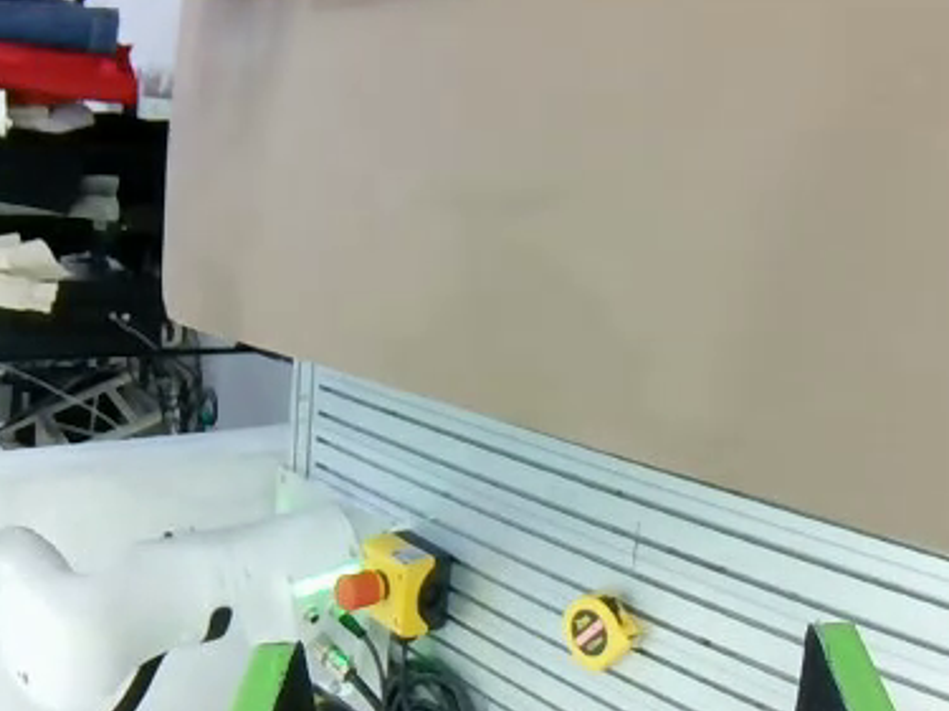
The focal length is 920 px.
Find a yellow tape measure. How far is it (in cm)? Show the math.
Location: (601, 631)
Endpoints: (577, 599), (616, 658)
Size in pixels = sqrt((616 - 577)^2 + (658 - 599)^2) = 71 px
True size ≈ 5.7 cm
Distance from the camera = focal length * true size / size in pixels = 920 * 5.7 / 71 = 73.9 cm
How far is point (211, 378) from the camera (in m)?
3.000
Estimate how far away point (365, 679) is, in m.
0.942
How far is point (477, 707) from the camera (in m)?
0.865
